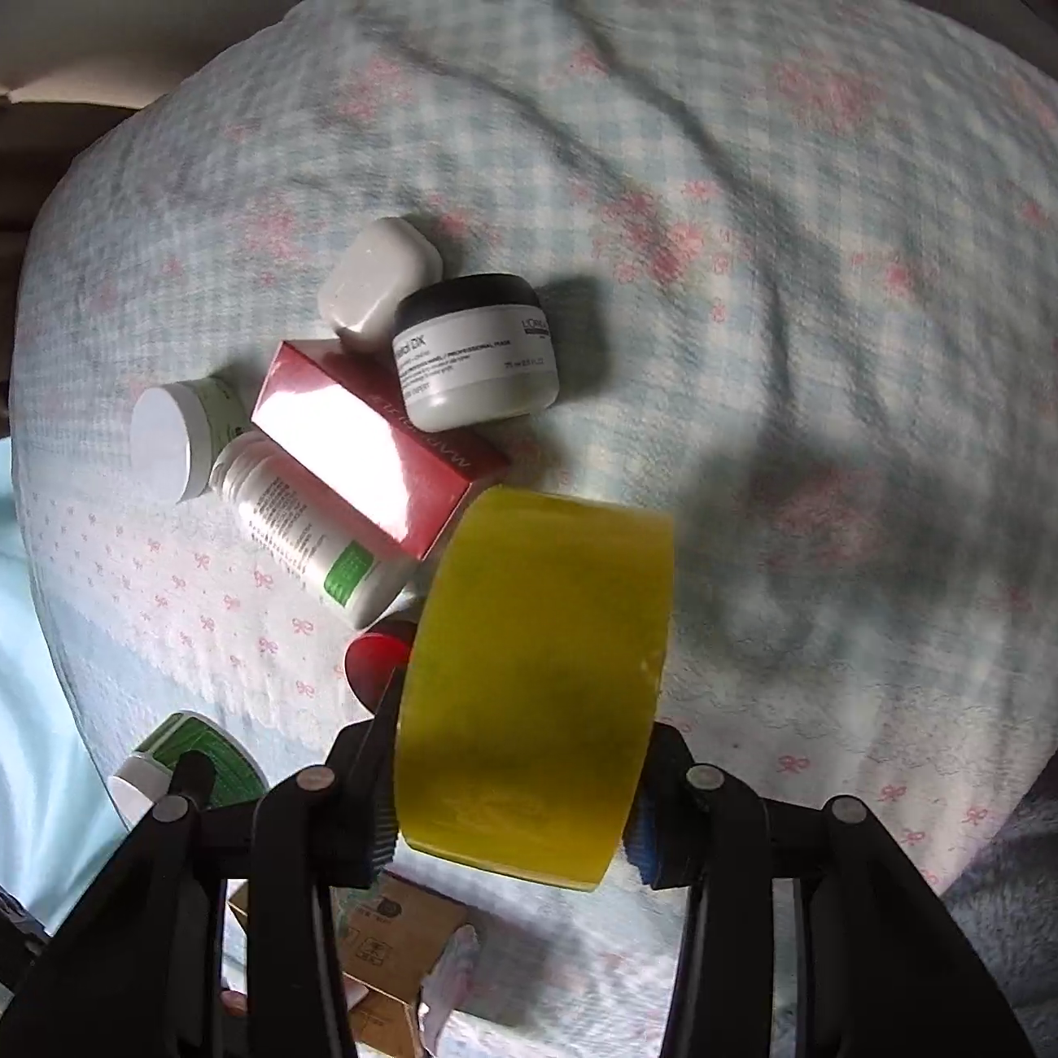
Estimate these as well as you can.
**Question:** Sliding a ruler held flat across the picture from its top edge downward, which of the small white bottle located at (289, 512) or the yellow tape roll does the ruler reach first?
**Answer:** the small white bottle

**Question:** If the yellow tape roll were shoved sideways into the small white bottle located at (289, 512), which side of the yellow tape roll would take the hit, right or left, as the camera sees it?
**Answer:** left

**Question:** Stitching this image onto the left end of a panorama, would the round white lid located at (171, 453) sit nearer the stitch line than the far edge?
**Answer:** no

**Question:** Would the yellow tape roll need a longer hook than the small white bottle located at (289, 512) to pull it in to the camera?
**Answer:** no

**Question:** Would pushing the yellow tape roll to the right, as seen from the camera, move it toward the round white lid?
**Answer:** no

